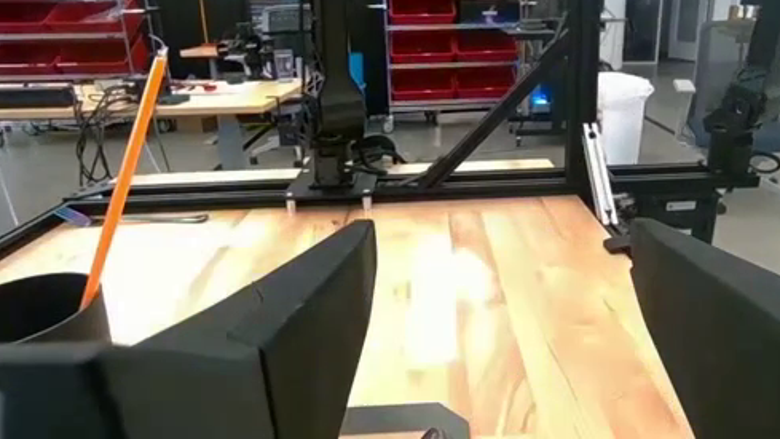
Camera frame vertical offset sign from the gripper axis for the cup at <11, 312> - down
the cup at <11, 312> L/R of the jaws - left
depth of the cup at <11, 312> - 0.291 m
